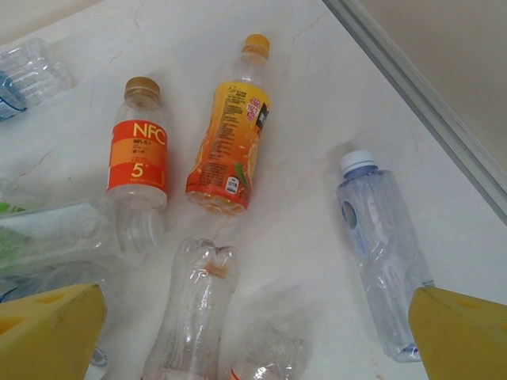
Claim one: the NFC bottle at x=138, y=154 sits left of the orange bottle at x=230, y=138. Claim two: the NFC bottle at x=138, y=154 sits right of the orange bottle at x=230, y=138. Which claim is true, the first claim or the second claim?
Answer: the first claim
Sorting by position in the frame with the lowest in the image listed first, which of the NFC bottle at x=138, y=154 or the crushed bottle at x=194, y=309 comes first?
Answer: the crushed bottle
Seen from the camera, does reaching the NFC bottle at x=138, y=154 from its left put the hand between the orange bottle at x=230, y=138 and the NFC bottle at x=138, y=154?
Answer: no
